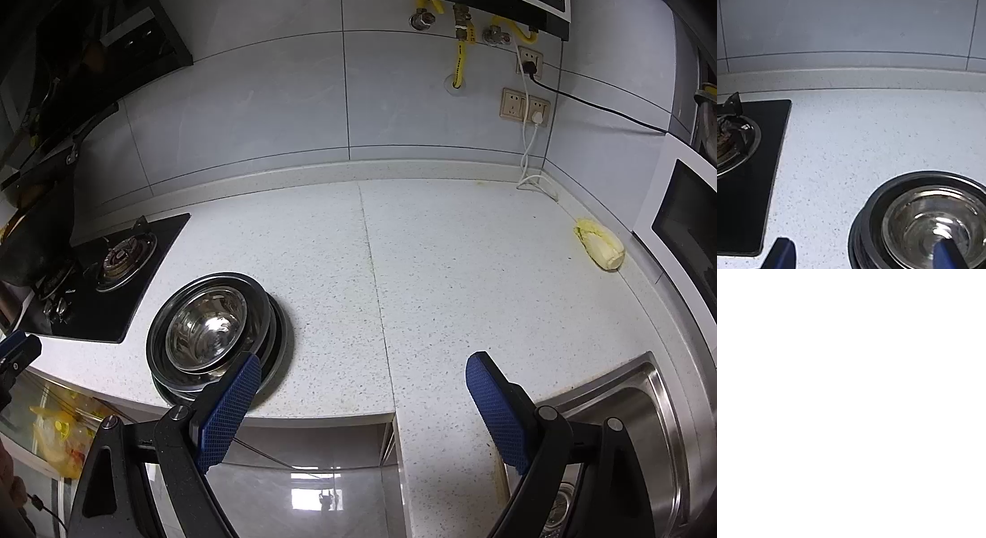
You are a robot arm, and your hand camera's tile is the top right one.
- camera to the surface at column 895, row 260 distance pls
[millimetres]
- Approx. 291mm.
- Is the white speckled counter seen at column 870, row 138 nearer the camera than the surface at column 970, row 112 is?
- Yes.
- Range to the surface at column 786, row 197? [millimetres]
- Approx. 421mm.
